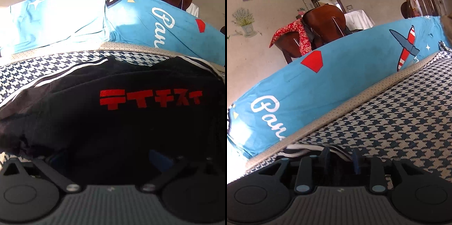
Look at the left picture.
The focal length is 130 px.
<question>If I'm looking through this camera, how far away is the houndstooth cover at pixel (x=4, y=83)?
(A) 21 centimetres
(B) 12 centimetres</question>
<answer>A</answer>
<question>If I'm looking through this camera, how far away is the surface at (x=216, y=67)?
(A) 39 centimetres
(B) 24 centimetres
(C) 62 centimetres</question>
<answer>A</answer>
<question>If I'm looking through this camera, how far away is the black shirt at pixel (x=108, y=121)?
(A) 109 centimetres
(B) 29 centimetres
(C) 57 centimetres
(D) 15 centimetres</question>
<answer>D</answer>
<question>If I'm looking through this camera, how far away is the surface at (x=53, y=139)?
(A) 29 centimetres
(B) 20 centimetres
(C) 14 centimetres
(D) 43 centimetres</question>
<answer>C</answer>
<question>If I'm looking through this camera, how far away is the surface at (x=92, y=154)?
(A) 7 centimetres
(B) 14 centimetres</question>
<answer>B</answer>
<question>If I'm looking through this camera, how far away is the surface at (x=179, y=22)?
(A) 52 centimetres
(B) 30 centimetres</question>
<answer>B</answer>
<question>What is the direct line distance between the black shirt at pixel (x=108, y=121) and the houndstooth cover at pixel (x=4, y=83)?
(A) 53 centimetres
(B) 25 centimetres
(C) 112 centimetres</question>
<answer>B</answer>
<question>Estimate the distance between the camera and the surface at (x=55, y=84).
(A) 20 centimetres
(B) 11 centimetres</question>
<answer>A</answer>
